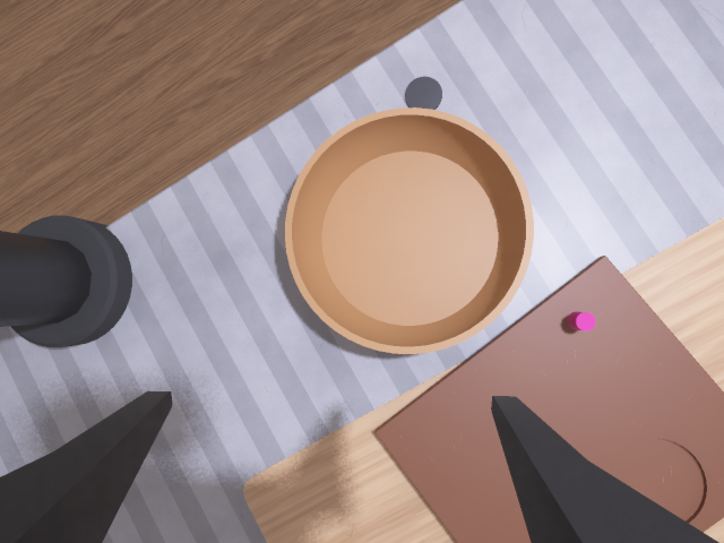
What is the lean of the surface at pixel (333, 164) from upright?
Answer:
16 degrees.
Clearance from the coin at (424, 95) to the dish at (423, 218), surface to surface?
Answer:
2.2 centimeters.
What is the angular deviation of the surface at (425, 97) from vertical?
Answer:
90 degrees.
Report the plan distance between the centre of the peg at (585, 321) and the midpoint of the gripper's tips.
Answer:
11.6 centimeters.
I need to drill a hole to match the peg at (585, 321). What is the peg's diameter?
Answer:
1.1 centimeters.
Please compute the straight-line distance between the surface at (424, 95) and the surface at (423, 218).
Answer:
8.3 centimeters.
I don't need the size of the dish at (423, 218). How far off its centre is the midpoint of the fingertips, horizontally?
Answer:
7.0 centimeters.
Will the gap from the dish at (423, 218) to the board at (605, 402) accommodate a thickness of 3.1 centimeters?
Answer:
No.
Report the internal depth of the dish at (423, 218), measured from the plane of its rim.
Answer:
3.7 centimeters.
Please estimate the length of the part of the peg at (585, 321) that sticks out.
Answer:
1.8 centimeters.
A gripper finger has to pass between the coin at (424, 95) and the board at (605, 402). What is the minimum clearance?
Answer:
14.0 centimeters.
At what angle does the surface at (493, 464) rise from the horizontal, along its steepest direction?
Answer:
0 degrees.
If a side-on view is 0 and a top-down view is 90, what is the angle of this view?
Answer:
82 degrees.
